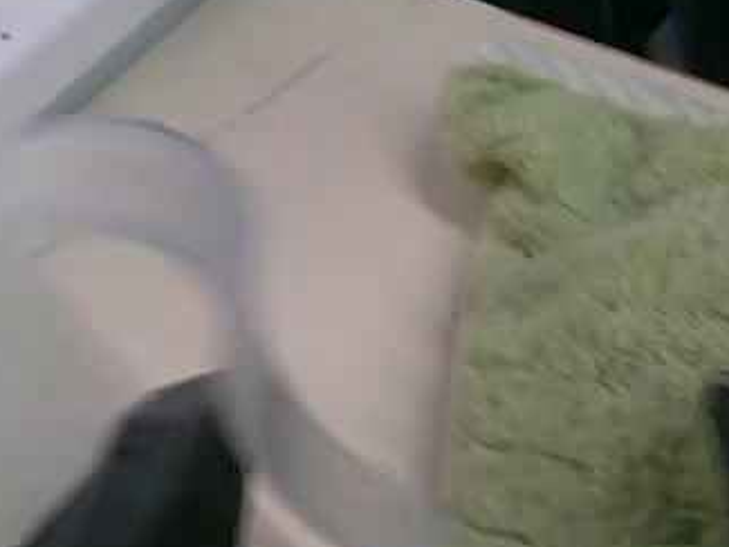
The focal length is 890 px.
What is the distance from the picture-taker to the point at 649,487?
106 millimetres

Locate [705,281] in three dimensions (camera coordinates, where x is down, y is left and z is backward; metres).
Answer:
(0.001, -0.046, -0.119)

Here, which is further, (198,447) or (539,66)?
(539,66)

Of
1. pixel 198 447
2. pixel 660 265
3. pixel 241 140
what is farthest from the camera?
pixel 241 140

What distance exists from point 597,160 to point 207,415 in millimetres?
111

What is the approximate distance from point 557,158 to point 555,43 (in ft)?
0.211

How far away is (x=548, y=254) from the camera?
154mm

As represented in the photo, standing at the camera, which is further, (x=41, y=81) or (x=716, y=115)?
(x=41, y=81)

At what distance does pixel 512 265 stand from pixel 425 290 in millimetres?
41

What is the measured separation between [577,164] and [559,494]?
77 millimetres

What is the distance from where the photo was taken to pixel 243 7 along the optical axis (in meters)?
0.338

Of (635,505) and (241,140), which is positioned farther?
(241,140)

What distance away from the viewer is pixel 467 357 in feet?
0.469

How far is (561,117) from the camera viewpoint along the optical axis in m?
0.177

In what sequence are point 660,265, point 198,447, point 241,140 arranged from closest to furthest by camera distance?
point 198,447, point 660,265, point 241,140

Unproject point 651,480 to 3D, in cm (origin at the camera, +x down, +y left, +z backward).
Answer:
(2.5, -3.5, -10.6)

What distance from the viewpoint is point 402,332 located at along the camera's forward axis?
0.616ft

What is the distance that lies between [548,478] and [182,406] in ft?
0.175

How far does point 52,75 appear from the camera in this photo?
0.999 ft

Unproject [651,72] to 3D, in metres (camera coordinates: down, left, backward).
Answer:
(-0.044, -0.064, -0.202)

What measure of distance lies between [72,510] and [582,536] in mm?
64

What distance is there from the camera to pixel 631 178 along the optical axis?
0.550 ft

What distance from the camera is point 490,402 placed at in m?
0.130
